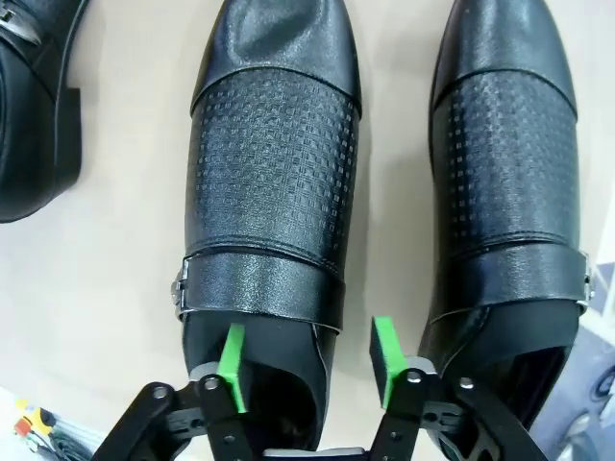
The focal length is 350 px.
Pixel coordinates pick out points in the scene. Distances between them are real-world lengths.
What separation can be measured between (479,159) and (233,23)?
123 mm

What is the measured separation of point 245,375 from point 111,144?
172 mm

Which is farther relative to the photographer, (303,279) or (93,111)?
(93,111)

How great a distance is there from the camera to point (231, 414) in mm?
86

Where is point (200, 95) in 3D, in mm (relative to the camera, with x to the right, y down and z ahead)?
(-50, -65, 146)

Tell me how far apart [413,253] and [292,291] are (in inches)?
4.16

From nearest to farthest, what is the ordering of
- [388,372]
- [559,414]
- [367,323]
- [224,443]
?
1. [224,443]
2. [388,372]
3. [367,323]
4. [559,414]

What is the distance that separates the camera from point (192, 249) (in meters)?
0.132

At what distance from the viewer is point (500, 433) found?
0.072 metres

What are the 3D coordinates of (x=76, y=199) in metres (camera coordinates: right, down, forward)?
(-0.167, -0.028, 0.212)

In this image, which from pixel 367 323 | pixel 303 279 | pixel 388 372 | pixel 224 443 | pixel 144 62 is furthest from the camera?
pixel 367 323

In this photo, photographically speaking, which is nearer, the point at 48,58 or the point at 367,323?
the point at 48,58

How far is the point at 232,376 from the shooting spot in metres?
0.099

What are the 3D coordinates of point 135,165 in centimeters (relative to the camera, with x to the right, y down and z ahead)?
(-11.0, -4.6, 19.9)

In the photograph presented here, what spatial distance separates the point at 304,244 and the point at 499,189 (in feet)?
0.261

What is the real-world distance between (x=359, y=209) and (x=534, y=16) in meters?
0.142

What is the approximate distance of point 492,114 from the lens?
4.84 inches

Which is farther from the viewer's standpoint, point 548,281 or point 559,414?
point 559,414

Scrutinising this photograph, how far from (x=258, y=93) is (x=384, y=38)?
80 mm

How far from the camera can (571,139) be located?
4.83 inches

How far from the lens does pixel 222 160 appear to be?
0.441 ft

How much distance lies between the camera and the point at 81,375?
0.939 feet

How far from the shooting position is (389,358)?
110 mm
